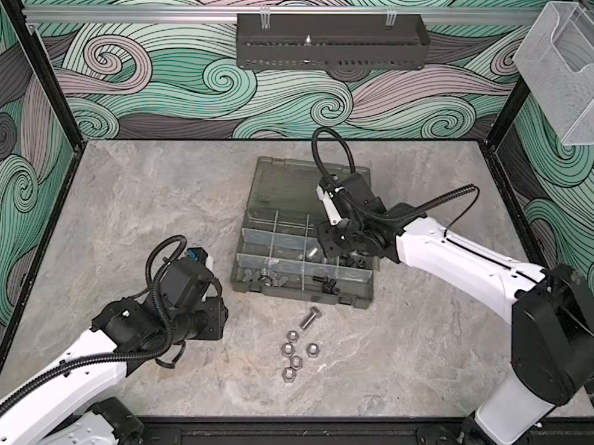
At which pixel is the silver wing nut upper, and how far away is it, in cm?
(268, 277), 95.4 cm
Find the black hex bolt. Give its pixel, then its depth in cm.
(329, 285), 93.9 cm
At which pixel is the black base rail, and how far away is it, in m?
(446, 442), 0.751 m
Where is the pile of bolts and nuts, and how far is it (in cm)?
(289, 375), 83.5 cm
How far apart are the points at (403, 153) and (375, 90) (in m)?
0.197
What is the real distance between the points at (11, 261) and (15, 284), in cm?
5.5
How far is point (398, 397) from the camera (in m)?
0.811
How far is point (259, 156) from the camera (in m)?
1.197
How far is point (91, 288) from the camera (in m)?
0.948
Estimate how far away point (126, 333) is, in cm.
54.0
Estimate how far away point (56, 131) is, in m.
1.181
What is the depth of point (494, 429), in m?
0.622
